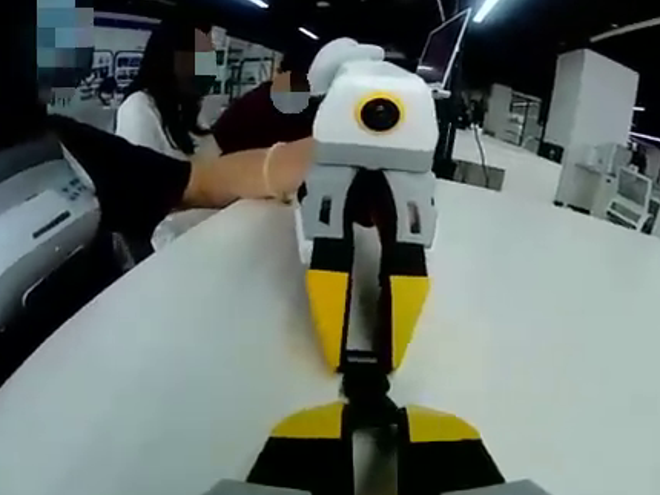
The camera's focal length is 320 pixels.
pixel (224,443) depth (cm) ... 10.9
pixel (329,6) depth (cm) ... 420.8
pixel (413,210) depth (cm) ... 18.3
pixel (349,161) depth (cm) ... 17.6
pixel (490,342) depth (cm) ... 17.2
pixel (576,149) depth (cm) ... 340.9
